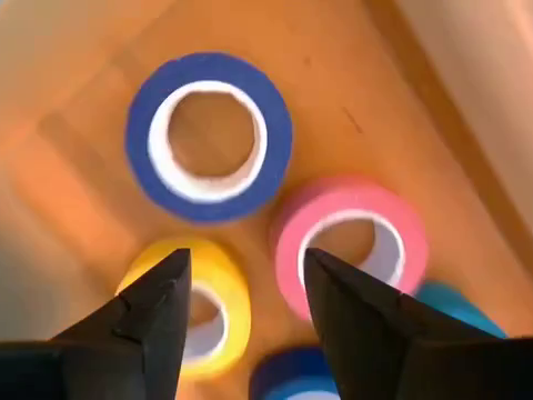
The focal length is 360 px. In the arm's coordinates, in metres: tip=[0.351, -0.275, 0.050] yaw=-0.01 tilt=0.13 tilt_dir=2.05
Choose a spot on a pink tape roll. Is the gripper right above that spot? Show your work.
Pink tape roll: pixel (343, 199)
Going straight down, the gripper lands at: (249, 212)
Error right in the picture ~ 0.035 m
Error up in the picture ~ 0.012 m
Picture right, in the arm's axes = (cos(yaw), sin(yaw)) = (cos(-0.01), sin(-0.01)) = (1.000, -0.010)
Picture up, in the arm's axes = (-sin(yaw), cos(yaw)) = (0.010, 1.000)
Move = error right * picture right + error up * picture up = 0.035 * (1.000, -0.010) + 0.012 * (0.010, 1.000) = (0.035, 0.012) m
Target = tip + move = (0.351, -0.275) + (0.035, 0.012) = (0.386, -0.263) m
Distance to move = sqrt(0.035**2 + 0.012**2) = 0.037 m
Lined up (within 0.02 m)? 0.037 >= 0.02, so no
